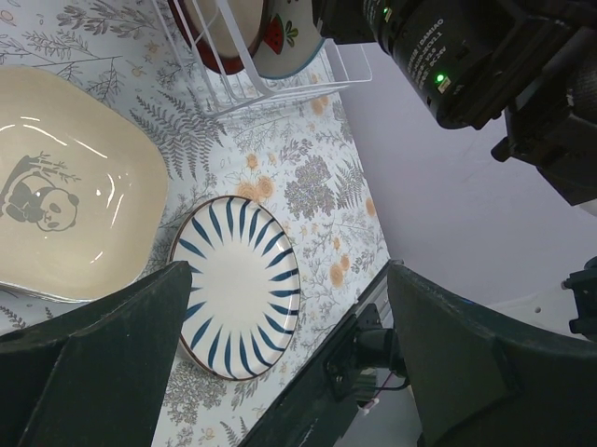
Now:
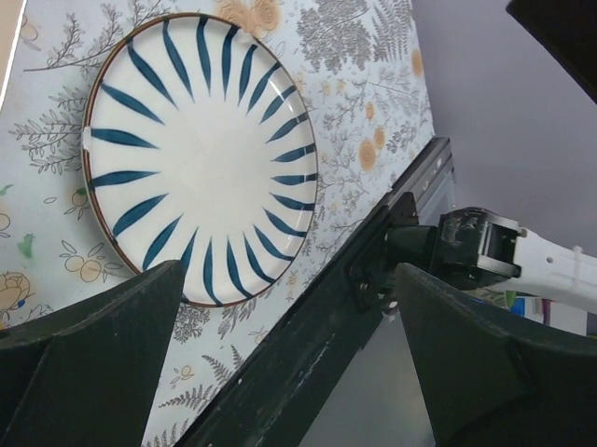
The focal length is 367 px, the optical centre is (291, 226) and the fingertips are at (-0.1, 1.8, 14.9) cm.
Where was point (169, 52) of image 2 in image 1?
[211, 217]
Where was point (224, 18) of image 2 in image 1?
[241, 194]
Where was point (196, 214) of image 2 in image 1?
[221, 315]
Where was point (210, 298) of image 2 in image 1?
[228, 374]
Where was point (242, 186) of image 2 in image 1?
[250, 297]
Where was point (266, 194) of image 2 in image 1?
[265, 303]
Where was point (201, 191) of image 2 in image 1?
[225, 300]
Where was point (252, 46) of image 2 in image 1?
[257, 209]
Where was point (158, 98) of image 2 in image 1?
[204, 243]
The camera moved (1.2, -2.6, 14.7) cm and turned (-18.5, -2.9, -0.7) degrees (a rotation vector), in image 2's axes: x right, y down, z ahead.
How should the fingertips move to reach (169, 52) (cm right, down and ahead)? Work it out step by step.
Same point in image 1: (211, 217)
Lens distortion: small
Corrected for the turn = (211, 217) rotated by (18.5, 2.9, 0.7) degrees = (227, 93)
Parallax in x = 227 − 169 = 58 px
Pixels from centre = 227 − 291 = -64 px
Depth = (focal length × move right − pixels from centre × move ahead) ÷ parallax = (367 × 1.2 − (-64) × 14.7) ÷ 58 = (440.4 − (-940.8)) ÷ 58 = 1381.2 ÷ 58 = 23.8 cm
Right of the camera = (x − centre x) × depth ÷ focal length = (169 − 291) × 23.8 ÷ 367 = -7.9 cm
Down from the camera = (y − centre y) × depth ÷ focal length = (52 − 226) × 23.8 ÷ 367 = -11.3 cm
Offset = (right, down, depth) − fingertips = (-7.9, -11.3, 23.8) − (-0.1, 1.8, 14.9) = (-7.8, -13.1, 8.9) cm
Between the fingers? no
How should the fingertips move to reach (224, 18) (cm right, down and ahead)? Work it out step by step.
Same point in image 1: (241, 194)
Lens distortion: too large to triangulate
Depth ≈ 27.7 cm
Right of the camera ≈ -5.1 cm
Down from the camera ≈ -16.0 cm
Offset = (right, down, depth) − fingertips = (-5.1, -16.0, 27.7) − (-0.1, 1.8, 14.9) = (-5.0, -17.8, 12.8) cm
Between the fingers? no
